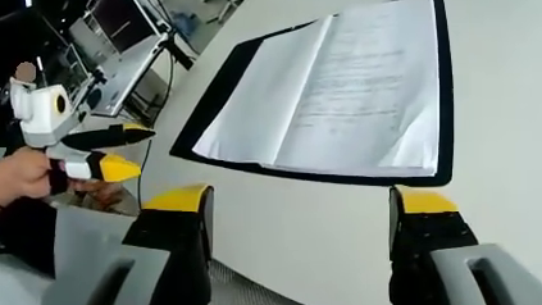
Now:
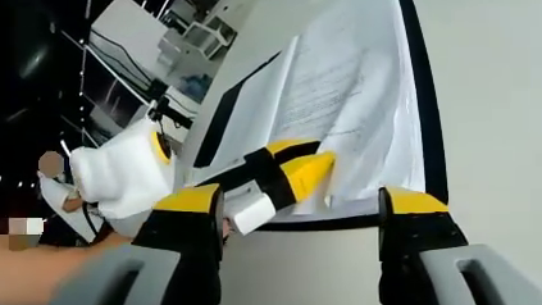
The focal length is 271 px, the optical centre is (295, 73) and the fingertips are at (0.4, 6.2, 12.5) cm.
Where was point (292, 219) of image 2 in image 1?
[311, 171]
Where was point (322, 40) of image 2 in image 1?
[359, 28]
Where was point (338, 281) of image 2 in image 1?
[349, 224]
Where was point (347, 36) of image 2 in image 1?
[386, 33]
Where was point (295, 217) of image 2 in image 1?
[314, 169]
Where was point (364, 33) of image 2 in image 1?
[404, 36]
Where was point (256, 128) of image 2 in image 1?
[285, 86]
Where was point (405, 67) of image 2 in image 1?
[433, 78]
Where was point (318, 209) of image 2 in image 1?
[344, 166]
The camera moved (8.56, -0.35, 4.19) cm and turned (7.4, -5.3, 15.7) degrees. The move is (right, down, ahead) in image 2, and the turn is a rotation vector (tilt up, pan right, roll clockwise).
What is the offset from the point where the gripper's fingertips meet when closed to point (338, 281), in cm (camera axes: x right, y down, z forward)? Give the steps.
Same point in image 1: (349, 224)
Lens distortion: too large to triangulate
Estimated depth ≈ 14.3 cm
Right of the camera ≈ 2.9 cm
Down from the camera ≈ 14.2 cm
From the fingertips = (right, down, depth) - fingertips = (2.9, 14.2, 14.3) - (0.4, 6.2, 12.5) = (2.5, 8.0, 1.8) cm
Between the fingers? no
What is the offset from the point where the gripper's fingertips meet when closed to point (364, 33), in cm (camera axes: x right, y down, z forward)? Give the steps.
Same point in image 1: (404, 36)
Lens distortion: too large to triangulate
Estimated depth ≈ 30.0 cm
Right of the camera ≈ 7.9 cm
Down from the camera ≈ -4.5 cm
From the fingertips = (right, down, depth) - fingertips = (7.9, -4.5, 30.0) - (0.4, 6.2, 12.5) = (7.5, -10.7, 17.5) cm
Between the fingers? no
